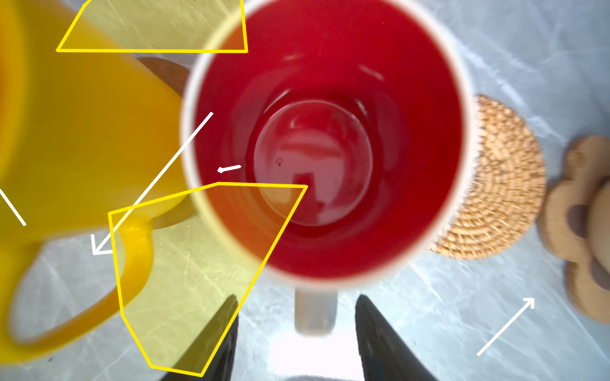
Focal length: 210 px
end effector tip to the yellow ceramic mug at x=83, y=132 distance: 9.3cm
